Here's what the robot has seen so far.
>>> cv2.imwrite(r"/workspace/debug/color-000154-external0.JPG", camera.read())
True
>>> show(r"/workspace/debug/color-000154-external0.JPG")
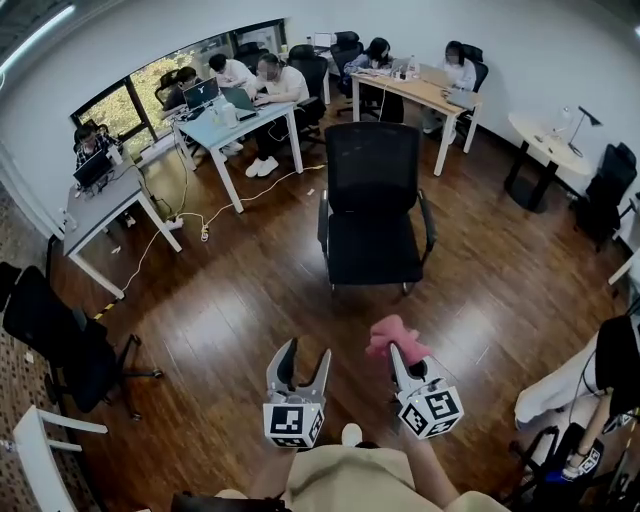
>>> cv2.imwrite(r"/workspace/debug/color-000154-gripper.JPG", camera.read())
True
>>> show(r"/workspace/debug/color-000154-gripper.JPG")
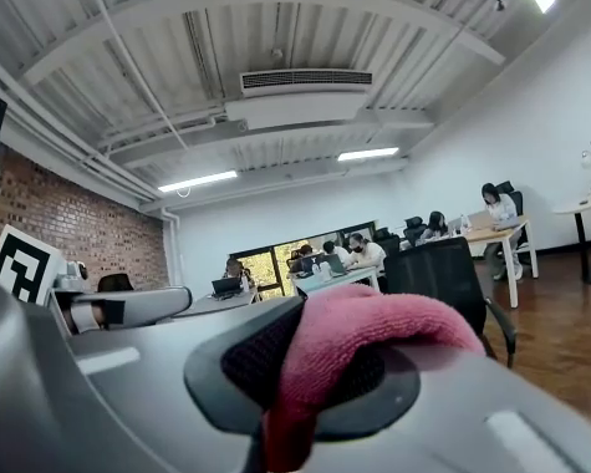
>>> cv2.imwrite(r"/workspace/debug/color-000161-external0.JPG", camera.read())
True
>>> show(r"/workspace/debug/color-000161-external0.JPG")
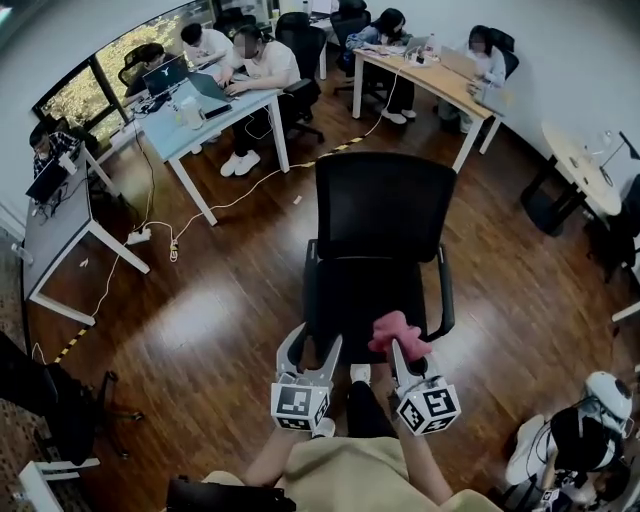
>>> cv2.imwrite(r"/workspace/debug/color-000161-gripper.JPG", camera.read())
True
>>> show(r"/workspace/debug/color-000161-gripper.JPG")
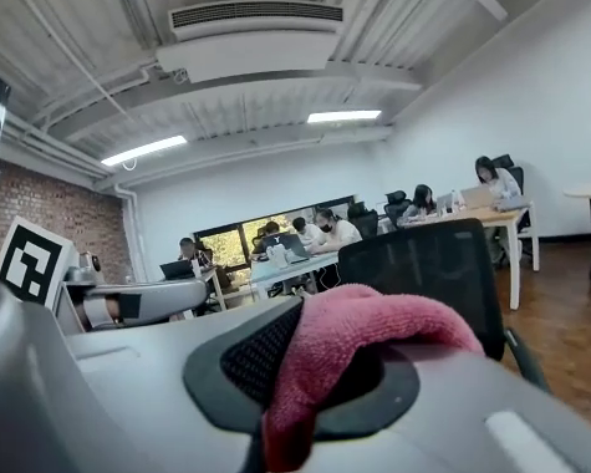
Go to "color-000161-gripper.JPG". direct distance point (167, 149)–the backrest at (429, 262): 3.5 meters
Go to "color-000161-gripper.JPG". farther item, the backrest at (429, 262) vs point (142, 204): Point (142, 204)
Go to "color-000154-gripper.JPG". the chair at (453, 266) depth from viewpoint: 0.8 meters
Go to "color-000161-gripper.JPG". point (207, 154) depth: 2.6 meters
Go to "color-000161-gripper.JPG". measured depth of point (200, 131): 2.7 meters
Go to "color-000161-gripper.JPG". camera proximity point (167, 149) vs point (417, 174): Point (167, 149)
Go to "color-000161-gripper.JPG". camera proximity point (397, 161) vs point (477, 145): Point (477, 145)
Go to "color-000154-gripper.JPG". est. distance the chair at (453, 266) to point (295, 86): 1.9 meters
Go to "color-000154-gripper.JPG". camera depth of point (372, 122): 2.3 meters
